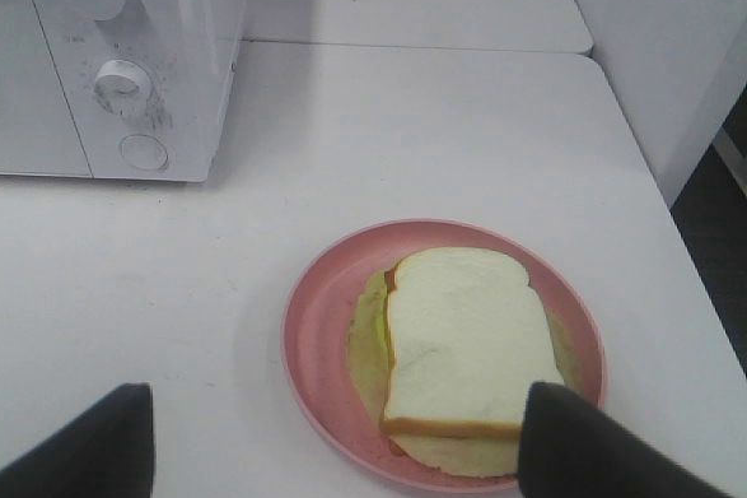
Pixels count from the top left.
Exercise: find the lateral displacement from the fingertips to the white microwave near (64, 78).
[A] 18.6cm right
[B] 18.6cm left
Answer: B
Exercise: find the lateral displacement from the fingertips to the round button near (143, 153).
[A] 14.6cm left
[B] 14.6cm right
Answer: A
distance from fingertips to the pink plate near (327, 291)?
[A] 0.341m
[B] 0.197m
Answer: A
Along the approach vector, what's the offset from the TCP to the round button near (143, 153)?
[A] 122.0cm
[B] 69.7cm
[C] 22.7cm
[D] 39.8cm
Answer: D
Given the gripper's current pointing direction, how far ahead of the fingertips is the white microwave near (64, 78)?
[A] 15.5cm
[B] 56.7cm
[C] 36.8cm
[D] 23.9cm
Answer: C
